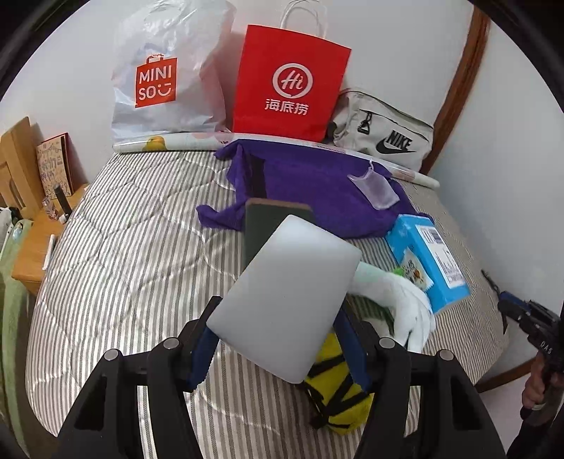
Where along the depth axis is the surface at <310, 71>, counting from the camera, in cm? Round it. Roughly 35 centimetres from the viewpoint.
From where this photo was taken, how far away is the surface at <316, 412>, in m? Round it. The surface at <316, 412> sits about 0.16 metres away.
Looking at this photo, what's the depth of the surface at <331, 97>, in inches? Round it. Depth: 16 inches.
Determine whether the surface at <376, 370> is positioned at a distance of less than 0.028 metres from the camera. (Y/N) N
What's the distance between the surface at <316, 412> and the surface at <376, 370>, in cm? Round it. It comes to 15 centimetres.
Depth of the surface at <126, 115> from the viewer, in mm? Close to 292 millimetres.
